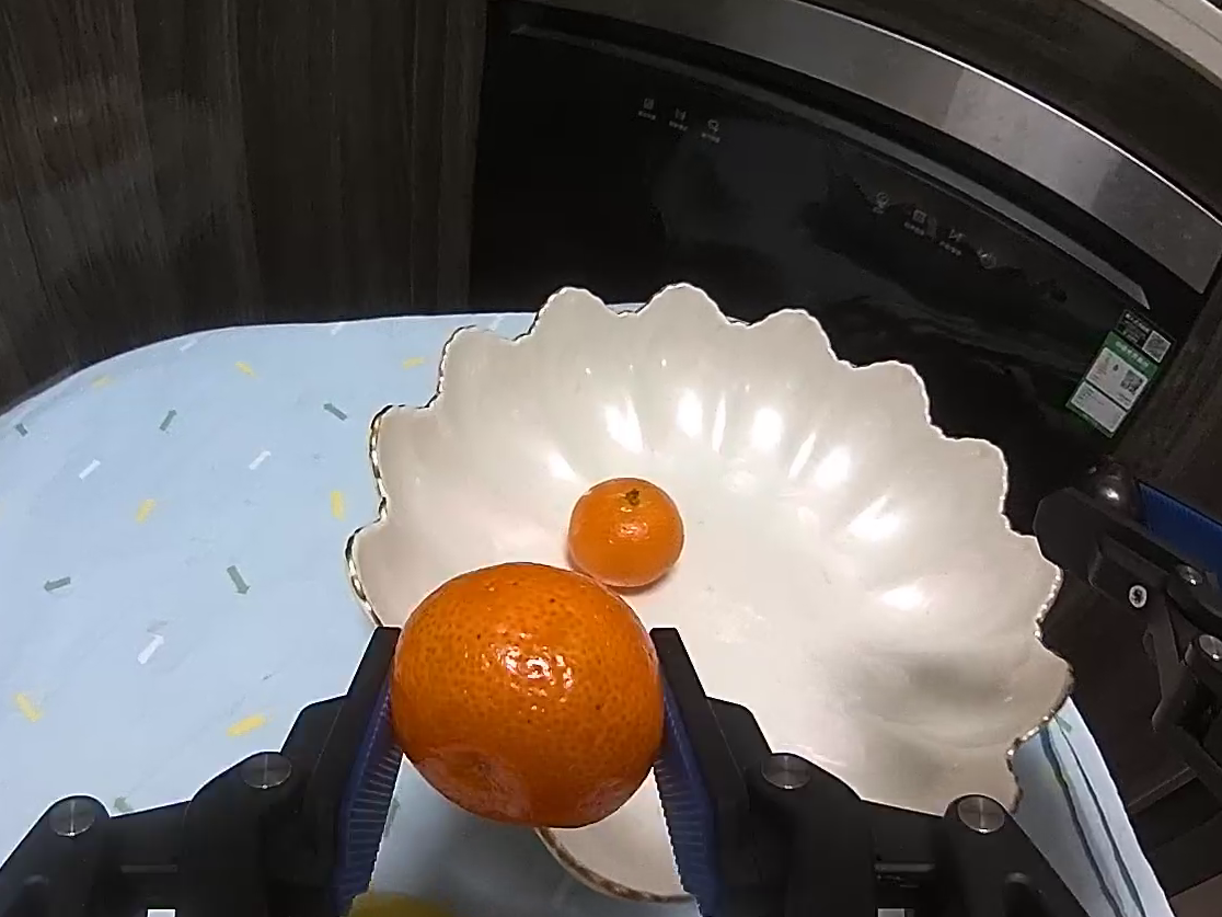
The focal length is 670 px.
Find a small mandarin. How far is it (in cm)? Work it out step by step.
Position in the image: (626, 531)
Edge pixels: (573, 507), (678, 559)
Size in the image = sqrt((678 - 573)^2 + (559 - 507)^2) = 117 px
Real size ≈ 4.7 cm
Depth = focal length * real size / size in the image = 670 * 4.7 / 117 = 26.9 cm
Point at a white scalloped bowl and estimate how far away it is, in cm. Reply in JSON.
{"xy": [807, 442], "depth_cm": 31.4}
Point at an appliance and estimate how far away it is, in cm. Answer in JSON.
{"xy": [807, 190], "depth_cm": 40.3}
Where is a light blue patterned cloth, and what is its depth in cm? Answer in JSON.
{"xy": [117, 562], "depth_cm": 26.4}
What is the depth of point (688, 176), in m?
0.460
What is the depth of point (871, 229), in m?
0.387
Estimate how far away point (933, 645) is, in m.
0.244
